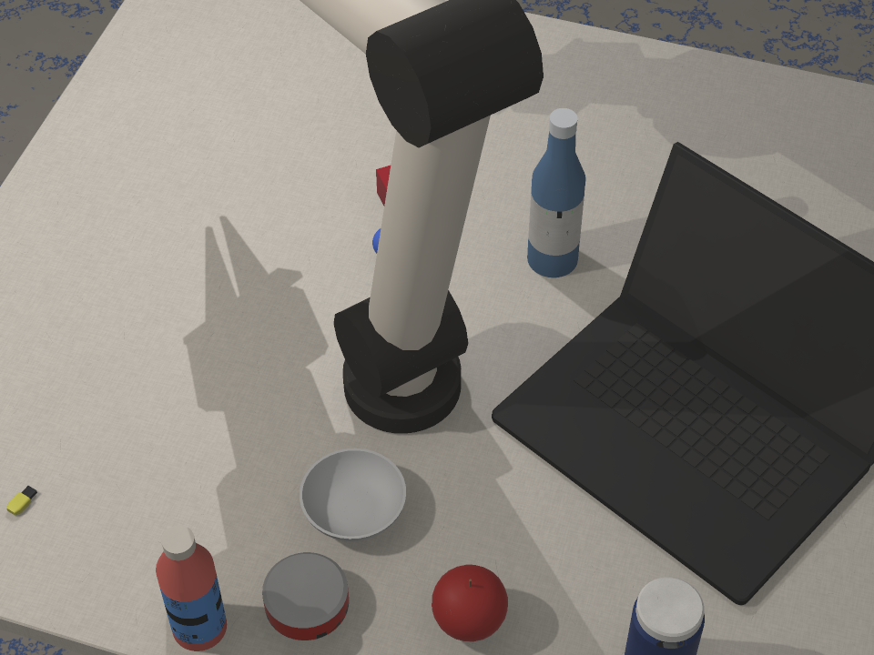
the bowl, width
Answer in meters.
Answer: 0.1 metres.
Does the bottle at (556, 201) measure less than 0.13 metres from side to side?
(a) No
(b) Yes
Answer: (b) Yes
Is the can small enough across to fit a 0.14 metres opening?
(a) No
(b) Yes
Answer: (b) Yes
